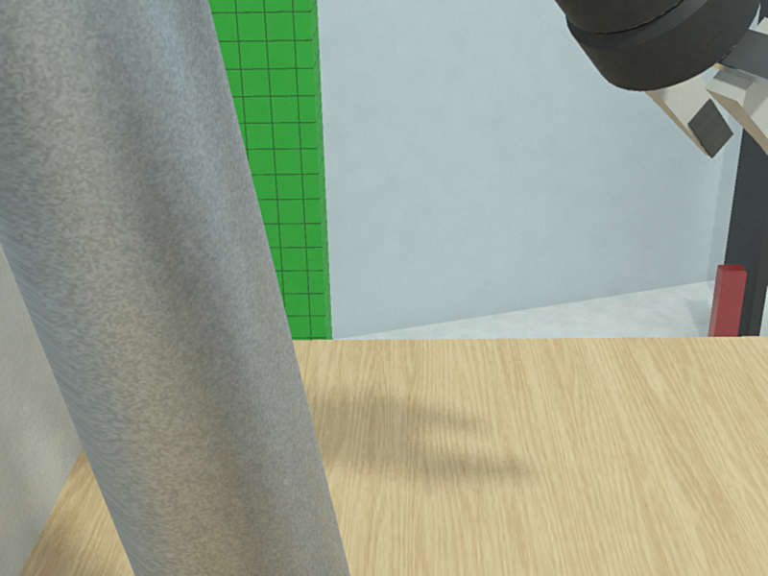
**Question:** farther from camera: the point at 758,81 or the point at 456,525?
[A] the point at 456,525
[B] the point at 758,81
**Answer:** A

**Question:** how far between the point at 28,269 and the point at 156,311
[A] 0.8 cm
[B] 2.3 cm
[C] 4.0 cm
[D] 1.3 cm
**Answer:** C

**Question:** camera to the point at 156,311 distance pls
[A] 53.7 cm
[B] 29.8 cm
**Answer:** B

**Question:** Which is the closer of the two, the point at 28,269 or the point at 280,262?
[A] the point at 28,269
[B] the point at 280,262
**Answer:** A

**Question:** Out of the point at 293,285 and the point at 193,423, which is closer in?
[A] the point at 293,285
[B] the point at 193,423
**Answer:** B

